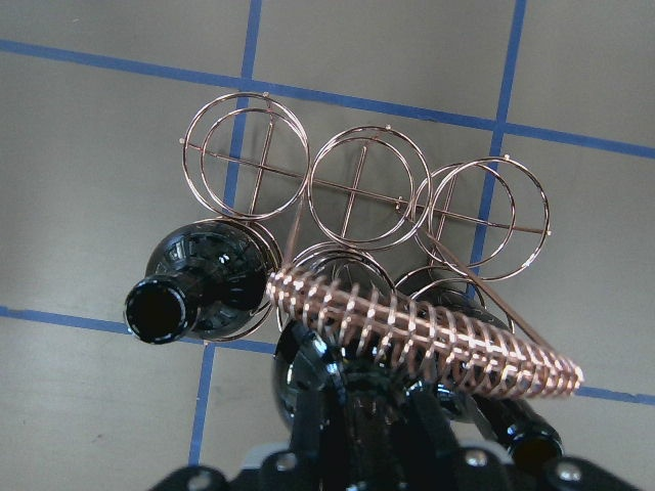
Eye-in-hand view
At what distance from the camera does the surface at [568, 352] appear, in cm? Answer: Maybe 46.3 centimeters.
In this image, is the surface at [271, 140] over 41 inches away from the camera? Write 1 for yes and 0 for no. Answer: 0
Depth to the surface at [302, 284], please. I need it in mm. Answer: Around 124 millimeters.
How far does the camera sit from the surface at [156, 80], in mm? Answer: Roughly 423 millimeters.
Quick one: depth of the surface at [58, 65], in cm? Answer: 41.9 centimeters from the camera.
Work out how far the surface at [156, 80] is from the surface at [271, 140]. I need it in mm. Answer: It comes to 115 millimeters.
